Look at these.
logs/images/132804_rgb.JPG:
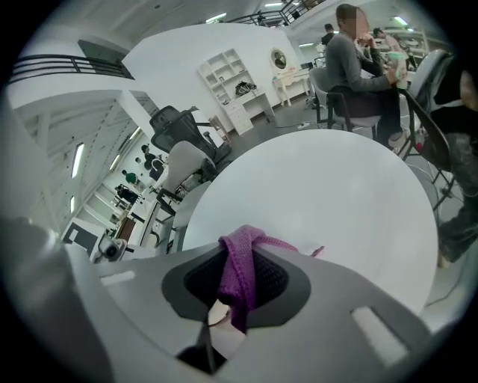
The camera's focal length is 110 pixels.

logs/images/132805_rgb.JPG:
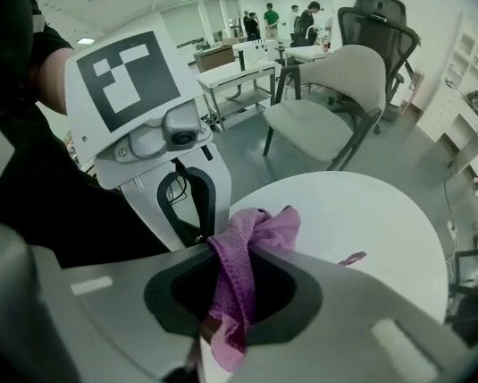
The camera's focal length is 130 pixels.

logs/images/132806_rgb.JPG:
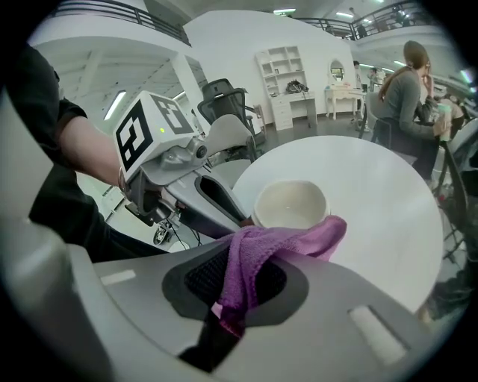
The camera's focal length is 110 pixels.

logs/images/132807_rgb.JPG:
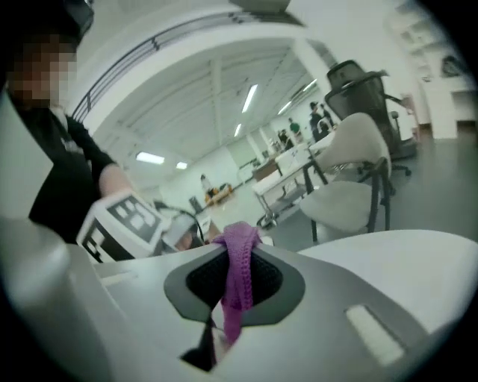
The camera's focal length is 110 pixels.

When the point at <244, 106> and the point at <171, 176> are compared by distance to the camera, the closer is the point at <244, 106>.
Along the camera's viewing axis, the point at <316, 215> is 1.7 ft out.
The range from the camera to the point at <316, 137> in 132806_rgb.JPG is 1.1 ft.
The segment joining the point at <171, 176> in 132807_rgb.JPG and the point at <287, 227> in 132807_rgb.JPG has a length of 18.0 ft.
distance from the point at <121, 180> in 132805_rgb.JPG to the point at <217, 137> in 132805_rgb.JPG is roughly 4.3 ft
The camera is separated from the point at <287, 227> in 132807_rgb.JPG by 4.0 ft.
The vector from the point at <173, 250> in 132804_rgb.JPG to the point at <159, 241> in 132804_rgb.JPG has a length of 0.7 ft.
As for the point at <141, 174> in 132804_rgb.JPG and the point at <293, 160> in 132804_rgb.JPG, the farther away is the point at <141, 174> in 132804_rgb.JPG.
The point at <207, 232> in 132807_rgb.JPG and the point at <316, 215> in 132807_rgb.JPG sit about 3.4 ft from each other.
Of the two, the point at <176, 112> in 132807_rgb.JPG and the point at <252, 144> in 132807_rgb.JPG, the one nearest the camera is the point at <176, 112> in 132807_rgb.JPG.
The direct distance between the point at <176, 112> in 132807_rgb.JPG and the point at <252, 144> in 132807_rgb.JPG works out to 11.3 ft.
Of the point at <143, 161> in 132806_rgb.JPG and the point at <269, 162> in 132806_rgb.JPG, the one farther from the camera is the point at <269, 162> in 132806_rgb.JPG.
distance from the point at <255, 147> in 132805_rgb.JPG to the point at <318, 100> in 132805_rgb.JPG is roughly 3.5 ft
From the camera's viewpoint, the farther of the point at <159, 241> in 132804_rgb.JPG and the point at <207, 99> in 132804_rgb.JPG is the point at <207, 99> in 132804_rgb.JPG.
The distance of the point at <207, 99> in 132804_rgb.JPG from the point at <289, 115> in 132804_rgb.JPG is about 6.4 ft.
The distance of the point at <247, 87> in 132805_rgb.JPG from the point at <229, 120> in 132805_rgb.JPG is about 1.7 ft.
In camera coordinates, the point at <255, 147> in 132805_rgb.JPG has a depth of 3.8 ft.
